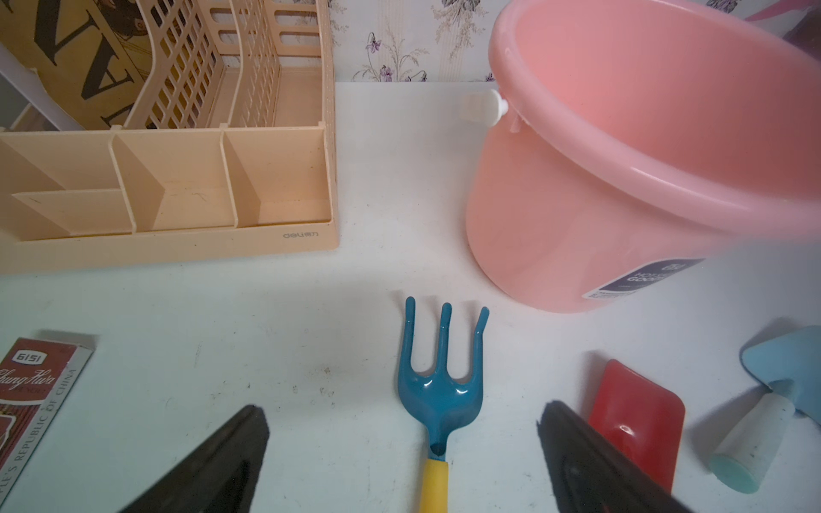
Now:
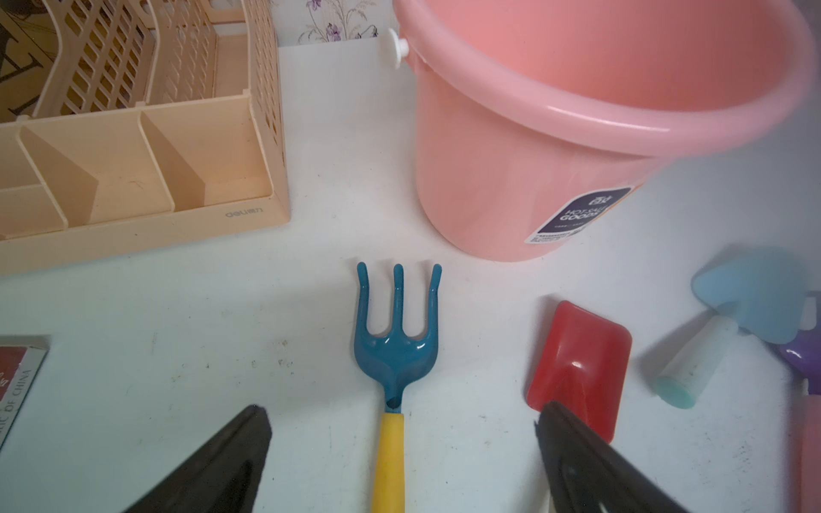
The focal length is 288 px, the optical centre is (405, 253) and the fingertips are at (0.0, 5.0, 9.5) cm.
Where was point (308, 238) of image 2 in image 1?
[355, 265]
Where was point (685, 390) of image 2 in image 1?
[747, 472]
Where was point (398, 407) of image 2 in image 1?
[443, 454]
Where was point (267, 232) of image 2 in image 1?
[316, 255]
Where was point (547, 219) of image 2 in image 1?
[614, 277]
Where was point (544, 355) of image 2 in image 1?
[591, 414]
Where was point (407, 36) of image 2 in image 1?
[508, 98]
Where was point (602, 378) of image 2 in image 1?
[653, 448]
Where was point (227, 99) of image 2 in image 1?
[303, 129]
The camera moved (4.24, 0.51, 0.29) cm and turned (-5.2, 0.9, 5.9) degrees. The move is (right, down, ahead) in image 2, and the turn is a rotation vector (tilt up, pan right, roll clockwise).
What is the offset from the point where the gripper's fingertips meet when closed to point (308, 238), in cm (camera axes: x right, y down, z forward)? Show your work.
Match in image 1: (355, 265)
Lens distortion: small
Corrected for the turn = (355, 265) rotated by (5.2, -0.9, -5.9) degrees = (351, 244)
Disparity in x = 351 − 308 = 43 px
Pixels from centre = 351 − 405 = -54 px
Depth = (focal length × move right − pixels from centre × move ahead) / disparity = (288 × 4.24 − (-54) × 0.29) / 43 = (1221.12 − (-15.66)) / 43 = 1236.78 / 43 = 28.8 cm
Right of the camera = (x − centre x) × depth / focal length = (308 − 405) × 28.8 / 288 = -9.7 cm
Down from the camera = (y − centre y) × depth / focal length = (238 − 253) × 28.8 / 288 = -1.5 cm
From the fingertips = (right, down, depth) − fingertips = (-9.7, -1.5, 28.8) − (0.0, 5.0, 9.5) = (-9.7, -6.5, 19.3) cm
If I closed now, would that point be between the fingertips? no
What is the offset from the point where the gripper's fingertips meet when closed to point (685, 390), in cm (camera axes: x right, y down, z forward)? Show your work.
Match in image 1: (747, 472)
Lens distortion: small
Corrected for the turn = (747, 472) rotated by (5.2, -0.9, -5.9) degrees = (736, 397)
Disparity in x = 736 − 685 = 51 px
Pixels from centre = 736 − 405 = 331 px
Depth = (focal length × move right − pixels from centre × move ahead) / disparity = (288 × 4.24 − 331 × 0.29) / 51 = (1221.12 − 95.99) / 51 = 1125.13 / 51 = 22.1 cm
Right of the camera ≈ 21.6 cm
Down from the camera ≈ 9.8 cm
From the fingertips = (right, down, depth) − fingertips = (21.6, 9.8, 22.1) − (0.0, 5.0, 9.5) = (21.6, 4.8, 12.6) cm
If I closed now, would that point be between the fingertips? no
